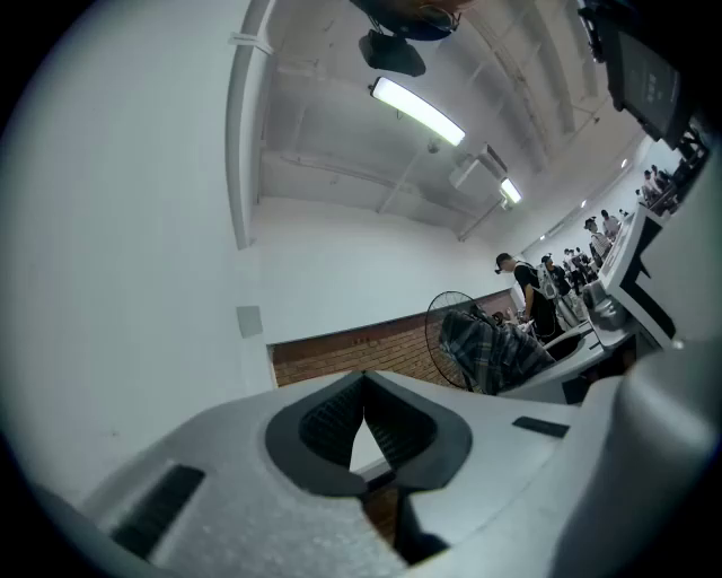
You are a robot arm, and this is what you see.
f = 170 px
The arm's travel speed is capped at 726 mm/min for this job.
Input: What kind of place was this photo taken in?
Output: A large indoor room with white walls
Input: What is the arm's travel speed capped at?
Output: The arm's travel speed is capped at 726 mm/min.
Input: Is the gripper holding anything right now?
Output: No, there is nothing between its dark jaws.
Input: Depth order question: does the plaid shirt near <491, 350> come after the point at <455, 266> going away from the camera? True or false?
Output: False
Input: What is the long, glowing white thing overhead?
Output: It is a ceiling light.
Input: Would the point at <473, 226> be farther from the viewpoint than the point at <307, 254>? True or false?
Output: True
